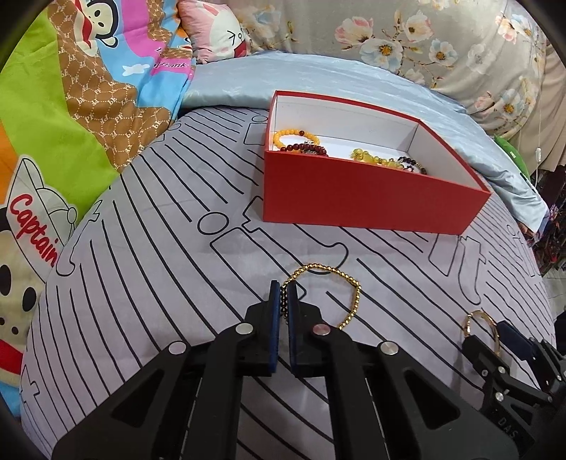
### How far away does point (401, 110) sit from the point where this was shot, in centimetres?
Roughly 37.8 centimetres

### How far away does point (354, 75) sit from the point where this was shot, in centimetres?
Roughly 62.7 centimetres

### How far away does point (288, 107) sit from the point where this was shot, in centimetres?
Roughly 26.3 centimetres

